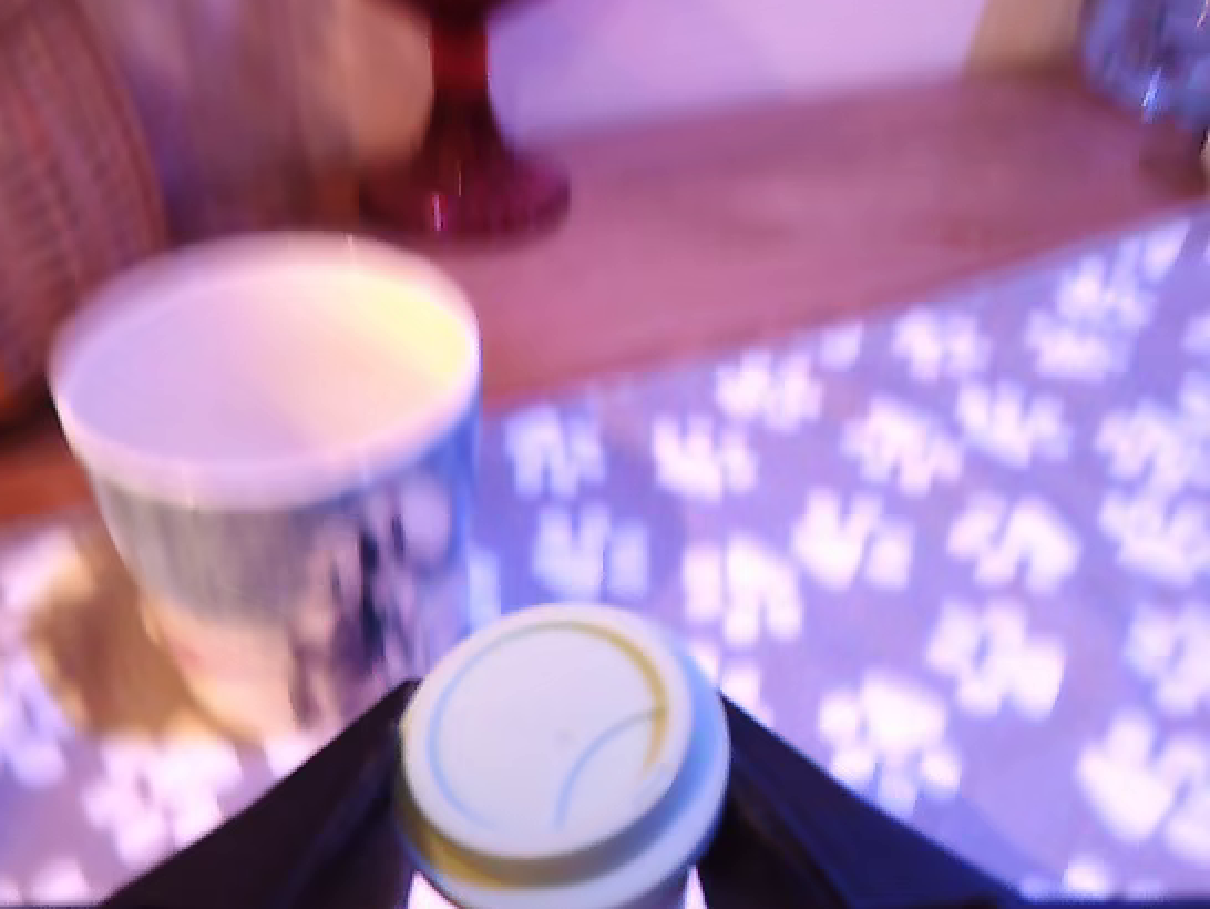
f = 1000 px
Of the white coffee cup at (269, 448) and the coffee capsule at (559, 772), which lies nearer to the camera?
The coffee capsule is in front.
